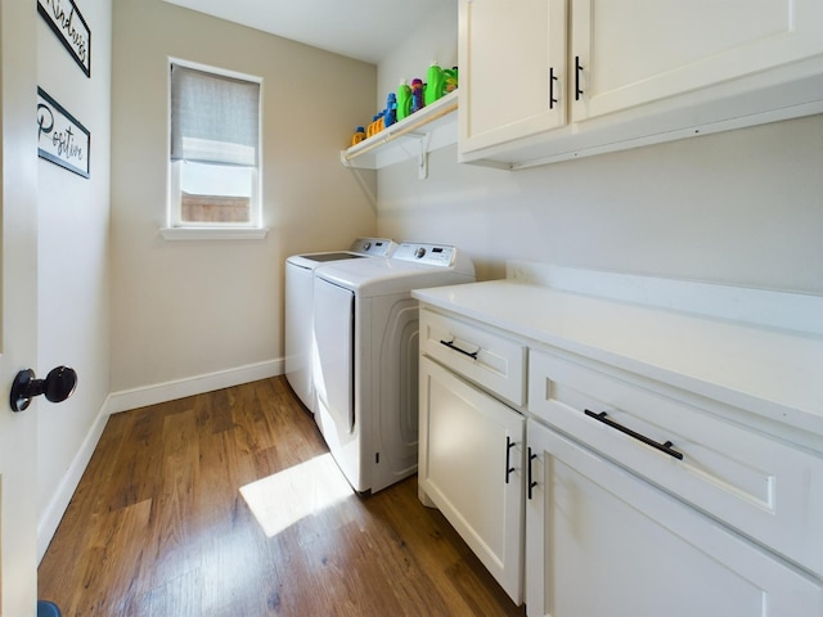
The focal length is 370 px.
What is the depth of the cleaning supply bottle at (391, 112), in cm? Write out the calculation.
Endpoints: (389, 92), (390, 126)
Physical span ~ 20.5 cm
Span in the image = sqrt((390 - 389)**2 + (126 - 92)**2) = 34 px
Depth = focal length * physical span / span in the image = 370 * 20.5 / 34 = 223.1 cm
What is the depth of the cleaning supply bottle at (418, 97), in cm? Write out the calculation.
Endpoints: (416, 78), (416, 111)
Physical span ~ 18.6 cm
Span in the image = 111 - 78 = 33 px
Depth = focal length * physical span / span in the image = 370 * 18.6 / 33 = 208.5 cm
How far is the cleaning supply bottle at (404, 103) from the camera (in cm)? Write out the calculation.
Endpoints: (403, 80), (403, 118)
Physical span ~ 21.8 cm
Span in the image = 118 - 80 = 38 px
Depth = focal length * physical span / span in the image = 370 * 21.8 / 38 = 212.3 cm
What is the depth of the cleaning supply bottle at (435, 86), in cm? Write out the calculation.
Endpoints: (435, 62), (433, 102)
Physical span ~ 20.6 cm
Span in the image = sqrt((435 - 433)**2 + (102 - 62)**2) = 40 px
Depth = focal length * physical span / span in the image = 370 * 20.6 / 40 = 190.6 cm
